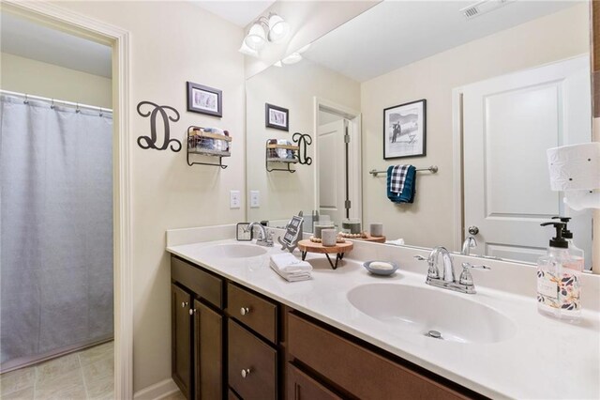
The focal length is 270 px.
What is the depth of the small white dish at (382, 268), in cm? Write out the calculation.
Edge pixels: (363, 266), (397, 268)
Real span ≈ 13.2 cm
Span in pixels = √((397 - 363)² + (268 - 266)²) = 34 px
Distance = focal length · real span / span in pixels = 270 · 13.2 / 34 = 104.8 cm
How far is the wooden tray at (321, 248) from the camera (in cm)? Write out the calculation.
Edge pixels: (297, 245), (353, 247)
Real span ≈ 25.0 cm
Span in pixels = √((353 - 297)² + (247 - 245)²) = 56 px
Distance = focal length · real span / span in pixels = 270 · 25.0 / 56 = 120.5 cm
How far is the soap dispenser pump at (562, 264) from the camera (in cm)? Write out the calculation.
Edge pixels: (562, 221), (557, 317)
Real span ≈ 25.0 cm
Span in pixels = √((562 - 557)² + (317 - 221)²) = 96 px
Distance = focal length · real span / span in pixels = 270 · 25.0 / 96 = 70.3 cm
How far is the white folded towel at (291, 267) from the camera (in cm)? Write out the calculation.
Edge pixels: (270, 256), (311, 277)
Real span ≈ 17.5 cm
Span in pixels = √((311 - 270)² + (277 - 256)²) = 46 px
Distance = focal length · real span / span in pixels = 270 · 17.5 / 46 = 102.7 cm
